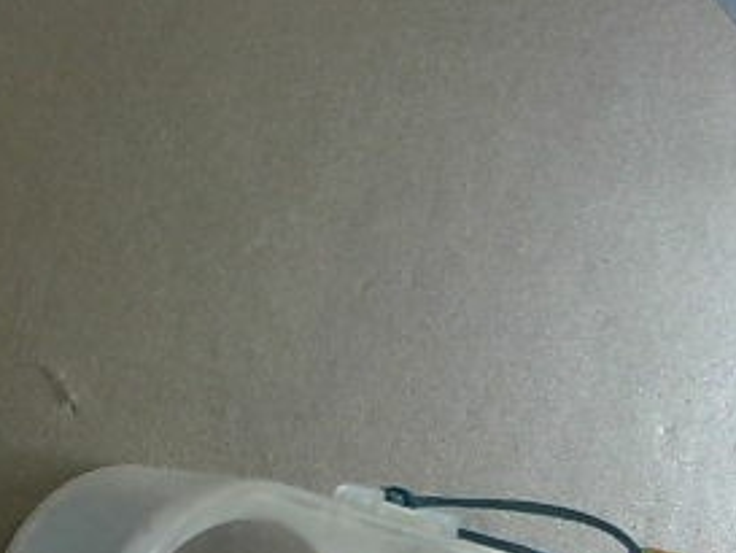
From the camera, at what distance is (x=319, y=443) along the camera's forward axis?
0.23 meters

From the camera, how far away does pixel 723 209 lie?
1.088 ft

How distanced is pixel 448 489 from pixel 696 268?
0.336ft

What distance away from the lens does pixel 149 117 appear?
0.21 meters

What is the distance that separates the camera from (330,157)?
0.773 feet

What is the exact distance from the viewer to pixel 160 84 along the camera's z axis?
0.21 meters

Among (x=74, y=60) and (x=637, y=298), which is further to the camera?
(x=637, y=298)

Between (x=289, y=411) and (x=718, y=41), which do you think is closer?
(x=289, y=411)

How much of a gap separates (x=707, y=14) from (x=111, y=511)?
0.21 meters

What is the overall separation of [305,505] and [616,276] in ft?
0.44

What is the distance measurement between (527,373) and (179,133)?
103mm

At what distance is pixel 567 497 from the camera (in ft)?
0.94

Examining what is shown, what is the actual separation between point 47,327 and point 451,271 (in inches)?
3.72

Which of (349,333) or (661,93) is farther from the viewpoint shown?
(661,93)

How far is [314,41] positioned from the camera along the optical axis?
0.23 m

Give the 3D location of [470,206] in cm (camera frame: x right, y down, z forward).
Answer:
(2.1, -1.5, 26.3)

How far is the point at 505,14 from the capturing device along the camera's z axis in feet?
0.89

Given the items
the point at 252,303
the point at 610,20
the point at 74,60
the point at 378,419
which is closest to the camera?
the point at 74,60

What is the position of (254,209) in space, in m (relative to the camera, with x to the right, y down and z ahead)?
(-0.020, -0.012, 0.223)

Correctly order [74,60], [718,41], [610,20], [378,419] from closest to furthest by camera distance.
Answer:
[74,60] < [378,419] < [610,20] < [718,41]

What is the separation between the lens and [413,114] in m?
0.25

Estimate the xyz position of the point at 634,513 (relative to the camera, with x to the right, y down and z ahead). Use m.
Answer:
(0.064, 0.057, 0.305)

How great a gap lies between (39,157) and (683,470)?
0.635 feet
